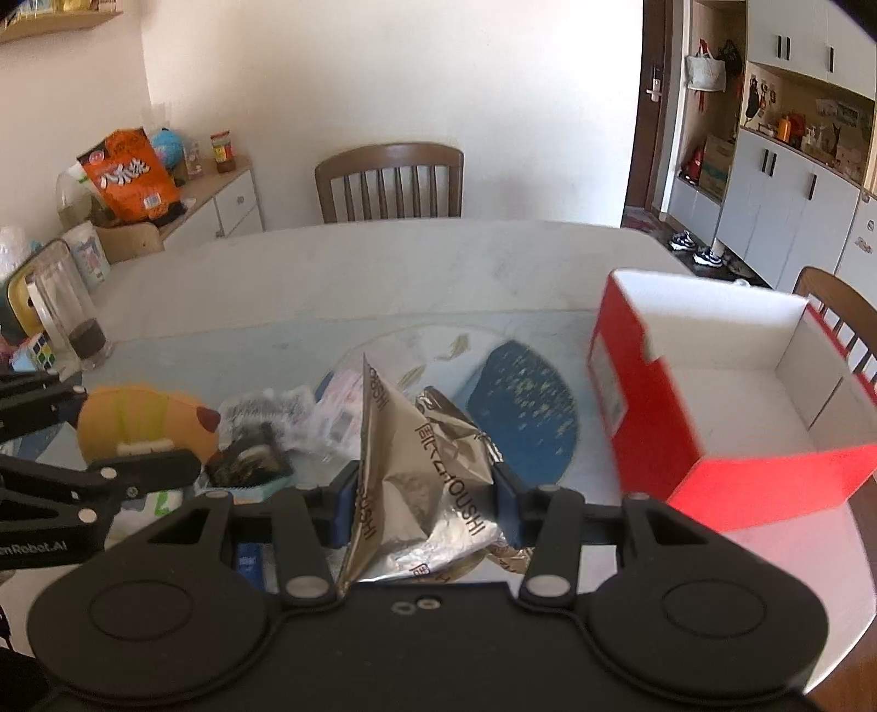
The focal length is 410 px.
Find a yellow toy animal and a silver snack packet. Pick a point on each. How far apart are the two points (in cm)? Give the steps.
Yellow toy animal: pixel (132, 419), depth ≈ 14.3 cm
Silver snack packet: pixel (425, 498), depth ≈ 11.9 cm
Difference in the image plane ≈ 12.9 cm
Depth difference = 14.3 - 11.9 = 2.4 cm
Distance = √(difference in the image plane² + depth difference²) = √(12.9² + 2.4²) = 13.1 cm
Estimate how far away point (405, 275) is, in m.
0.541
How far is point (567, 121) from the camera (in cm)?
107.1
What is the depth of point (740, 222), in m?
1.803
